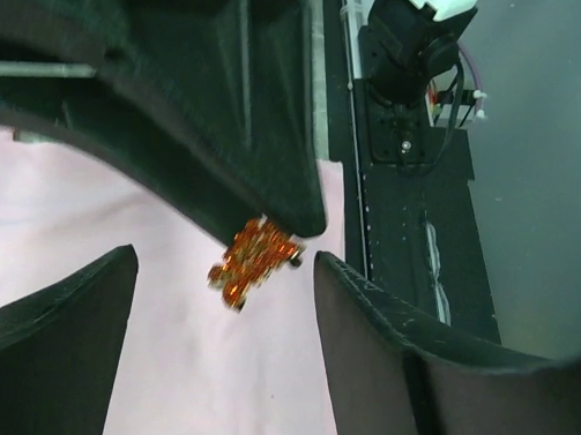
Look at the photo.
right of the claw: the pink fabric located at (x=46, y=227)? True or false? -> false
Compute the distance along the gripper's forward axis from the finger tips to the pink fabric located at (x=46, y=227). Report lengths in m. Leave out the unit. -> 0.19
